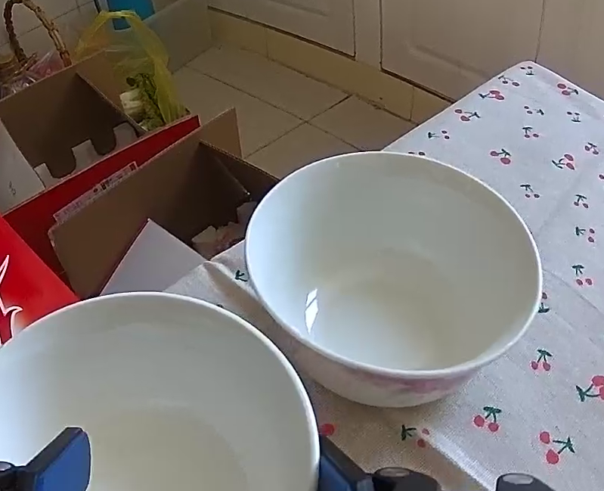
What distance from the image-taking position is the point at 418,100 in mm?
1246

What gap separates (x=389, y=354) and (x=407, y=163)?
0.262 ft

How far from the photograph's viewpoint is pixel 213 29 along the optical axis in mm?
1601

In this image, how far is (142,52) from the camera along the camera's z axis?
113.5 cm

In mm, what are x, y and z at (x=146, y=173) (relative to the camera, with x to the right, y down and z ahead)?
(-184, -89, 656)

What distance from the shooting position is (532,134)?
13.09 inches

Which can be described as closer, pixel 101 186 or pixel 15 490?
pixel 15 490

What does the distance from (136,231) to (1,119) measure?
1.208 feet

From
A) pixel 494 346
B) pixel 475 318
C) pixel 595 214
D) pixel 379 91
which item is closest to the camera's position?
pixel 494 346

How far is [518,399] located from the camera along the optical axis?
21.3cm

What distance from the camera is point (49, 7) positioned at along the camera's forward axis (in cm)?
142.7

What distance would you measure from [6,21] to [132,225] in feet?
3.328

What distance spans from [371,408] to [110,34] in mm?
1117

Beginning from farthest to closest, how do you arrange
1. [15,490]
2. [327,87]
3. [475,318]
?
[327,87]
[475,318]
[15,490]

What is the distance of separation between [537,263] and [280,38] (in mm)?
1383

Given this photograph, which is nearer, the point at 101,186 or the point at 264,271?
the point at 264,271

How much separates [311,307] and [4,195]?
0.727 meters

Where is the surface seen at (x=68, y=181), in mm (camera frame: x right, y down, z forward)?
(-283, -83, 649)

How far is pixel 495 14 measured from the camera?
96.8 cm

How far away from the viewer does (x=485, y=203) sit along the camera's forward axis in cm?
22.1

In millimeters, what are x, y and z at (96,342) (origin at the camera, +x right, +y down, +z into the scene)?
(-59, 28, 154)

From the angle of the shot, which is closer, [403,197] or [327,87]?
[403,197]

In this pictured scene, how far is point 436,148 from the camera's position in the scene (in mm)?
322
